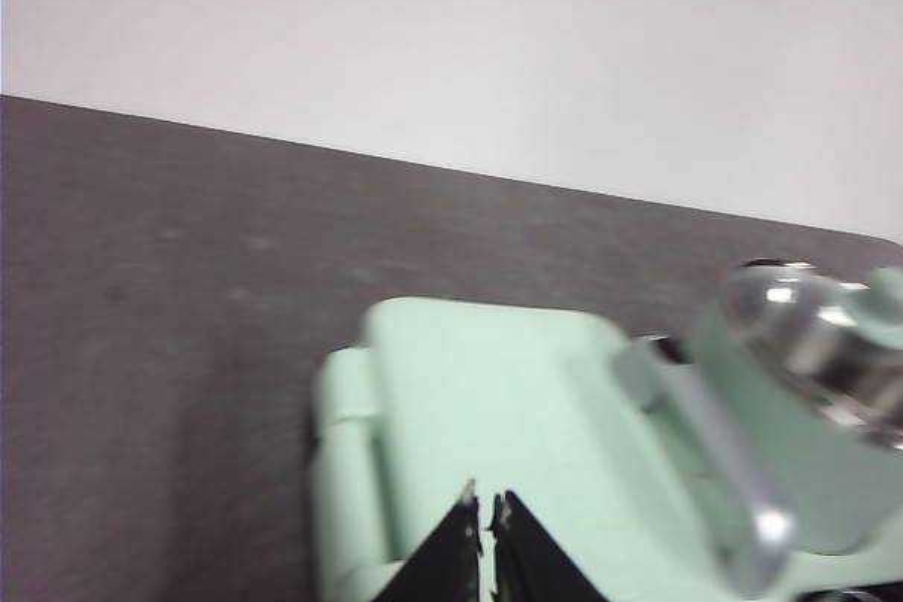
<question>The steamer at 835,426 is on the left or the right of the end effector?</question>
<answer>Looks like right.</answer>
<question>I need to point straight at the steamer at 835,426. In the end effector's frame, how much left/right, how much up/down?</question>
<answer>It's 6.5 in right and 3.0 in down.</answer>
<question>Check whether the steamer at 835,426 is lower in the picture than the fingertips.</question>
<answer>No.</answer>
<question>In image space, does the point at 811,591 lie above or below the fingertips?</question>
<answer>In the frame, the point at 811,591 is below the fingertips.</answer>
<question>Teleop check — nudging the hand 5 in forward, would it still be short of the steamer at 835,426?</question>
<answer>yes</answer>
